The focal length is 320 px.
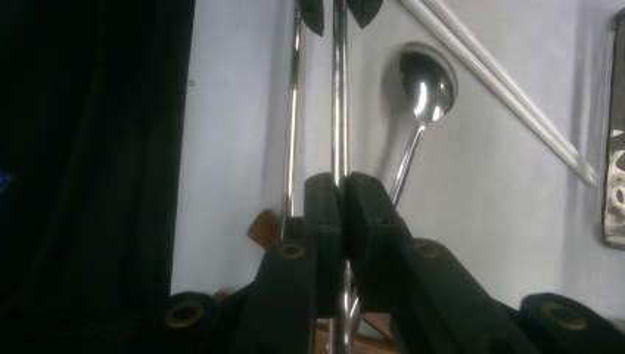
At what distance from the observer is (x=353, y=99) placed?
171 mm

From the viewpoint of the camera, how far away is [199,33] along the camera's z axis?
0.515 ft

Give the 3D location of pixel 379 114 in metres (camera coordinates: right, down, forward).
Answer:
(0.036, -0.034, 0.173)

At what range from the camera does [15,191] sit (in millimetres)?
173

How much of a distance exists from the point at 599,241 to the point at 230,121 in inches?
9.10

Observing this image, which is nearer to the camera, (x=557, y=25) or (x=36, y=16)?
(x=36, y=16)

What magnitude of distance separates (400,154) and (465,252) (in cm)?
6.8

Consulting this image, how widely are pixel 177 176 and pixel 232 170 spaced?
0.088 feet

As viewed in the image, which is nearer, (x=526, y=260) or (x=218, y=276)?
(x=218, y=276)

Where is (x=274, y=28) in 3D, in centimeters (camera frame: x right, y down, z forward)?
(-1.9, -7.6, 16.4)

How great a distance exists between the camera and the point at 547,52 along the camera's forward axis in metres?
0.19

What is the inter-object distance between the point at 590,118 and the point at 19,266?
35.4 cm

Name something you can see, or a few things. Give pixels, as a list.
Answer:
- metal chopstick [339,111]

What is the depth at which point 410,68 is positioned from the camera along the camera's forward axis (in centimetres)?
16.7

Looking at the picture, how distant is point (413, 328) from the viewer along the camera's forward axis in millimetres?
61

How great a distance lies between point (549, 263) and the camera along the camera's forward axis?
19.0cm

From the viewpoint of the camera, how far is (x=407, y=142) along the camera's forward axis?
0.17 meters

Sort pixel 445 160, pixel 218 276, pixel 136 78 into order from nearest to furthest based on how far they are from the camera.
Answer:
pixel 218 276
pixel 445 160
pixel 136 78
